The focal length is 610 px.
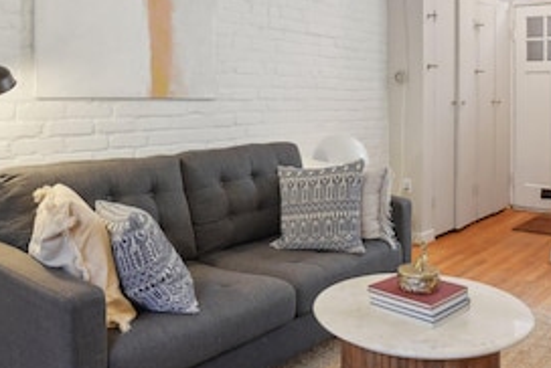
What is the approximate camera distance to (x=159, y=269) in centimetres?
215

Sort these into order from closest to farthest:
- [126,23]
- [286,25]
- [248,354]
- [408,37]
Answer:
[248,354], [126,23], [286,25], [408,37]

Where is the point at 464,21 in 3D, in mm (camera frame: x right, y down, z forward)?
(1611, -1383, 4951)

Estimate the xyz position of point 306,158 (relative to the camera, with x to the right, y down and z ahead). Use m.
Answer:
(0.21, -0.18, 4.06)

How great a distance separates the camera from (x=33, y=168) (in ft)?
8.02

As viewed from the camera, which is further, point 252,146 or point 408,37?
point 408,37

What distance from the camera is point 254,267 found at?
2687 mm

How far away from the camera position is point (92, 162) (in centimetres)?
262

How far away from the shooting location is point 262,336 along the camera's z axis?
242cm

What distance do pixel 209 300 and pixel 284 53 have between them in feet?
6.41

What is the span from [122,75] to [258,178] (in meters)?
0.86

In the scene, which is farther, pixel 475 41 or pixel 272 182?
pixel 475 41

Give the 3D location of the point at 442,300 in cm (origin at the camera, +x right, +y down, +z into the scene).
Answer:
(54, 36, 200)

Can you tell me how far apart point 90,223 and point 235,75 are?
5.27 ft

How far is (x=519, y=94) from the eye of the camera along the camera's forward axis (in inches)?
231

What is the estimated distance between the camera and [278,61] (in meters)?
3.74

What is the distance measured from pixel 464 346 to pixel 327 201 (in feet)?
4.20

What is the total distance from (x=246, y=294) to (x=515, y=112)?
4.47 meters

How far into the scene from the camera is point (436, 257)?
14.3 ft

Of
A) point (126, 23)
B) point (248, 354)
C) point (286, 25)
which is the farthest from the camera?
point (286, 25)

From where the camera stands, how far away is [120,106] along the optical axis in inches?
116

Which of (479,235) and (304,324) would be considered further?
(479,235)

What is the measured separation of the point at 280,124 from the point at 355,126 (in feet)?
2.63
